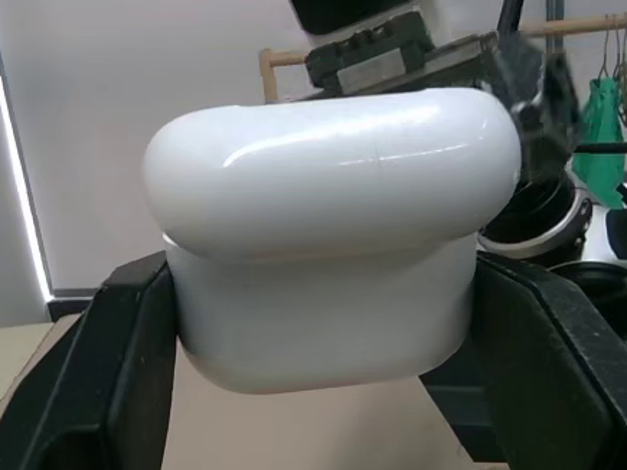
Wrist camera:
the spot at (127, 320) vs the spot at (376, 355) closest: The spot at (127, 320)
closer to viewer the spot at (317, 234) vs the spot at (366, 427): The spot at (317, 234)
estimated depth of the spot at (250, 294): 8.7 cm
range delta the spot at (559, 254) minus the spot at (340, 18): 15.8 cm
